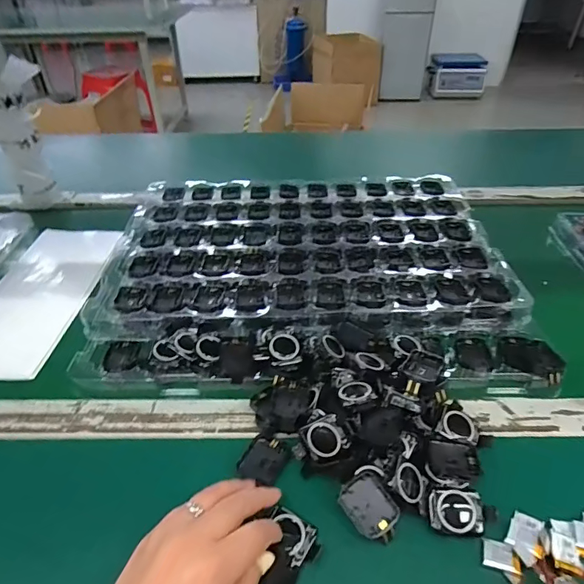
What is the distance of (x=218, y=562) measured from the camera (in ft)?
0.822

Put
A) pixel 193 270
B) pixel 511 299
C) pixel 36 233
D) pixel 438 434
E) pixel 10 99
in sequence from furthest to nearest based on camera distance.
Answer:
pixel 36 233 → pixel 10 99 → pixel 193 270 → pixel 511 299 → pixel 438 434

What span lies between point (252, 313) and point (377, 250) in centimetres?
19.6

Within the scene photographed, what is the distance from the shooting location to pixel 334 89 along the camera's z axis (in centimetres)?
207.0

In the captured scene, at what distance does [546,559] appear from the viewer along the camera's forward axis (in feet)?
0.994

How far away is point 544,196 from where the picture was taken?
745 mm

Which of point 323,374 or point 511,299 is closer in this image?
point 323,374

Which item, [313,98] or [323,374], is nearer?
[323,374]

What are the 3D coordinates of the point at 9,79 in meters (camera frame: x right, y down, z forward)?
(-0.411, -0.310, 0.626)

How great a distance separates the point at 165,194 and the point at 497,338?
0.529m

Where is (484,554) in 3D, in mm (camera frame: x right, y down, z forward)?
(139, 190, 310)

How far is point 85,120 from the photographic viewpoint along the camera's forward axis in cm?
139.9

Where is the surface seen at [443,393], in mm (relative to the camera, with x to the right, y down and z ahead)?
(140, 94, 397)

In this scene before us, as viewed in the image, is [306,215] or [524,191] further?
[524,191]

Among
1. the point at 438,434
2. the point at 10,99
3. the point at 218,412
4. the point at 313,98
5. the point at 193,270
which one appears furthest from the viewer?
the point at 313,98

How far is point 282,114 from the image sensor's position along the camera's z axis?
1.959 m

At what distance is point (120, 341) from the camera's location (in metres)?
0.472

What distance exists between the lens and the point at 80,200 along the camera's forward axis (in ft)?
2.461

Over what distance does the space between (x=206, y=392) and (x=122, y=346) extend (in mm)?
113

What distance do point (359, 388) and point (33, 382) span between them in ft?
1.107

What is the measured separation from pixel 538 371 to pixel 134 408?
1.307ft

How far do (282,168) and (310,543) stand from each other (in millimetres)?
2033

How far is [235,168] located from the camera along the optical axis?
2.104 metres
